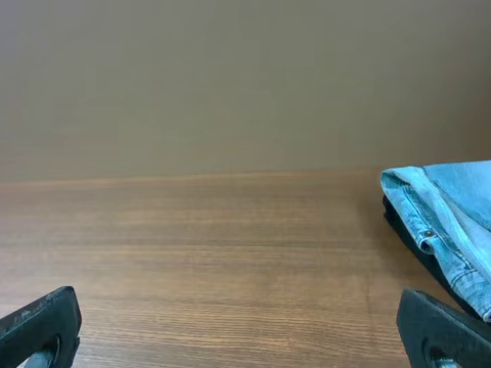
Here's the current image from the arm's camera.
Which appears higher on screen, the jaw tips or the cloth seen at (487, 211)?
the cloth seen at (487, 211)
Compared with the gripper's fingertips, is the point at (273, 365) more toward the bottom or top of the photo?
bottom
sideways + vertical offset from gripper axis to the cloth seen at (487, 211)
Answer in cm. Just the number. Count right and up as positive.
[+24.2, -9.3]
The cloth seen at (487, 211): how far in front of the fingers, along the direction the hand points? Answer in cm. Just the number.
22.1
